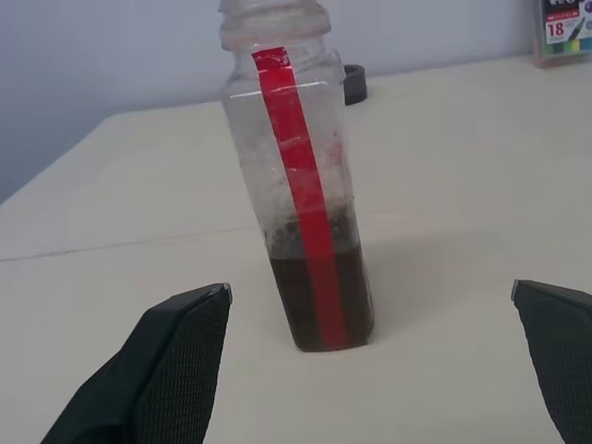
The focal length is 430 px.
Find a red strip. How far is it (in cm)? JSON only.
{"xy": [277, 79], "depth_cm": 15.4}
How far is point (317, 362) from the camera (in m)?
0.218
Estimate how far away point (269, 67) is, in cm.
15.4
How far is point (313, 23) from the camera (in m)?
0.157
